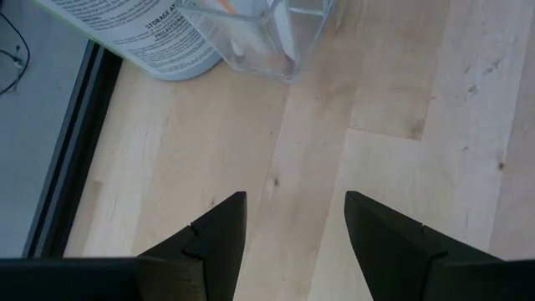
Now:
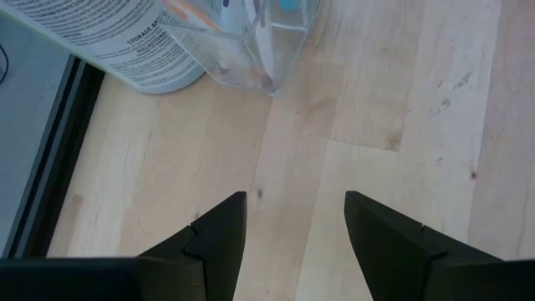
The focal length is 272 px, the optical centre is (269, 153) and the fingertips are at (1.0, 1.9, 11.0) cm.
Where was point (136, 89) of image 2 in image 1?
[154, 76]
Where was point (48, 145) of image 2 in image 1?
[68, 135]
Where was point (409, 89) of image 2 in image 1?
[433, 76]
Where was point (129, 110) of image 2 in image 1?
[146, 97]
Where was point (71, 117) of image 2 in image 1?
[90, 105]
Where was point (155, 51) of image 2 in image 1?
[172, 36]
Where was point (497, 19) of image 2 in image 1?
out of view
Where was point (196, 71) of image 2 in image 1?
[213, 57]
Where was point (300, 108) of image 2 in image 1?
[318, 95]
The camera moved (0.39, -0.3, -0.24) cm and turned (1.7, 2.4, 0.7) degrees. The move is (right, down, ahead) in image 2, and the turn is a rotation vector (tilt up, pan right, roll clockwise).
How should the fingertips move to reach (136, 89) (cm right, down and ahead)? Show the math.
Same point in image 1: (154, 76)
Lens distortion: small
Corrected for the turn = (154, 76) rotated by (-1.7, -2.4, -0.7) degrees = (140, 85)
Shift in x = 140 - 136 = 4 px, too small to triangulate
Estimated depth ≈ 22.2 cm
Right of the camera = (x - centre x) · depth / focal length = (136 - 269) · 22.2 / 272 = -10.9 cm
Down from the camera = (y - centre y) · depth / focal length = (89 - 153) · 22.2 / 272 = -5.2 cm
From the fingertips = (right, down, depth) - fingertips = (-10.9, -5.2, 22.2) - (1.0, 1.9, 11.0) = (-11.9, -7.1, 11.2) cm
Between the fingers? no
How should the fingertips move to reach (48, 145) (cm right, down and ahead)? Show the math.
Same point in image 1: (68, 135)
Lens distortion: small
Corrected for the turn = (68, 135) rotated by (-1.7, -2.4, -0.7) degrees = (50, 145)
Shift in x = 50 - 48 = 2 px, too small to triangulate
Estimated depth ≈ 22.3 cm
Right of the camera ≈ -18.4 cm
Down from the camera ≈ -0.7 cm
From the fingertips = (right, down, depth) - fingertips = (-18.4, -0.7, 22.3) - (1.0, 1.9, 11.0) = (-19.4, -2.6, 11.3) cm
Between the fingers? no
